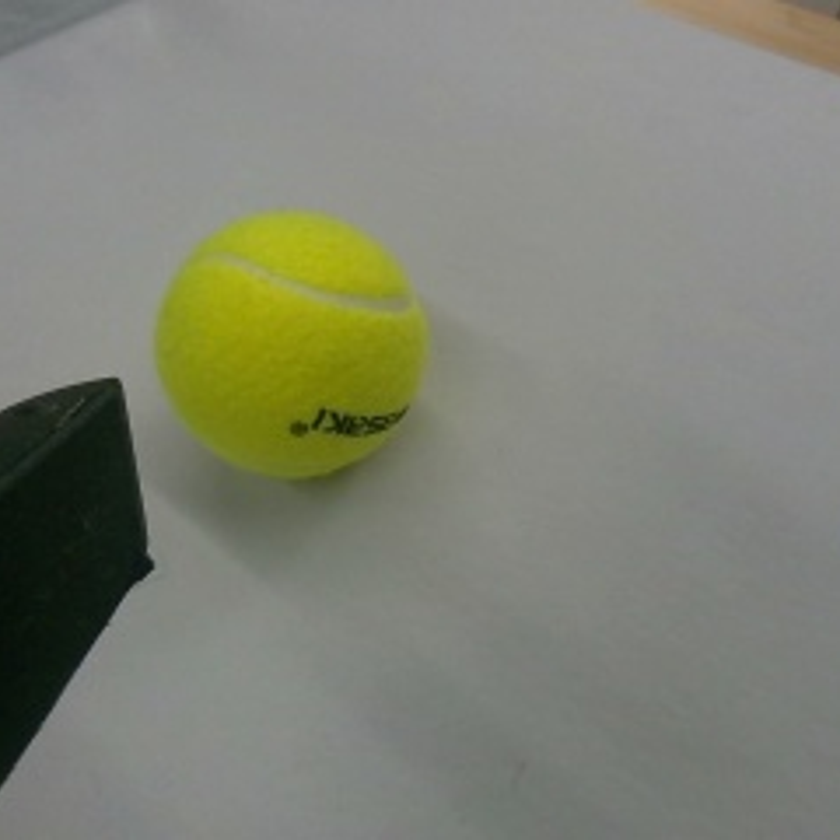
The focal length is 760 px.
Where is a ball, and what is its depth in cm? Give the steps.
Location: (292, 344)
Edge pixels: (196, 247), (387, 438)
Size in the image = √((387 − 196)² + (438 − 247)²) = 270 px
Real size ≈ 6.4 cm
Distance = focal length × real size / size in the image = 760 × 6.4 / 270 = 18.0 cm
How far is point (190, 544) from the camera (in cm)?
19.9
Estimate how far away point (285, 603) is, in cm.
19.0
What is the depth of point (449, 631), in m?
0.187
